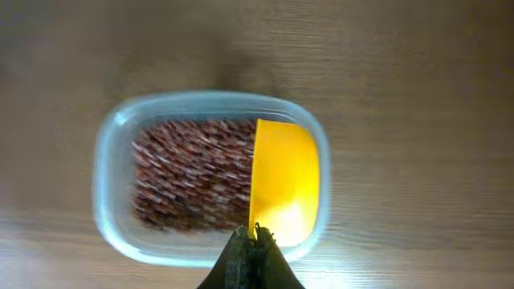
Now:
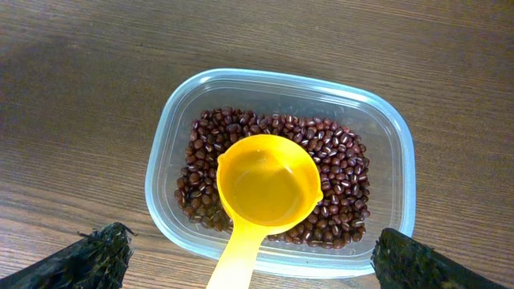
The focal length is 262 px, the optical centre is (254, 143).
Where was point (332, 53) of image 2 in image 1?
[271, 31]
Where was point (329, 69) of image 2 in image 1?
[269, 50]
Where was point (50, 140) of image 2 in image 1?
[24, 167]
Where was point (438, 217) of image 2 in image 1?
[376, 180]
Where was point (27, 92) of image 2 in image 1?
out of view
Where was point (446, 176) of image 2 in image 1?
[386, 141]
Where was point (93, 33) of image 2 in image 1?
[27, 51]
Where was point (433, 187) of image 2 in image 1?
[373, 154]
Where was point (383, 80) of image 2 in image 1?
[325, 53]
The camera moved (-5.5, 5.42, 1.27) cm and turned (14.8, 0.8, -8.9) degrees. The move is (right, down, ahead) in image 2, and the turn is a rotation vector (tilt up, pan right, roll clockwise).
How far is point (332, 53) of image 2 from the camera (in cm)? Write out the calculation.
In image 1: (271, 31)
Lens distortion: small
Corrected for the turn = (271, 31) rotated by (-14.8, -0.8, 8.9) degrees = (277, 108)
Disparity in x = 277 - 332 = -55 px
Pixels from centre = 277 - 254 = 23 px
Depth = (focal length · move right - pixels from centre · move ahead) / disparity = (262 · (-5.5) - 23 · 1.27) / (-55) = (-1441 - 29.21) / (-55) = -1470.21 / (-55) = 26.7 cm
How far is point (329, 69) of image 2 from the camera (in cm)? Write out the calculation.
In image 1: (269, 50)
Lens distortion: small
Corrected for the turn = (269, 50) rotated by (-14.8, -0.8, 8.9) degrees = (273, 124)
Disparity in x = 273 - 329 = -56 px
Pixels from centre = 273 - 254 = 19 px
Depth = (focal length · move right - pixels from centre · move ahead) / disparity = (262 · (-5.5) - 19 · 1.27) / (-56) = (-1441 - 24.13) / (-56) = -1465.13 / (-56) = 26.2 cm
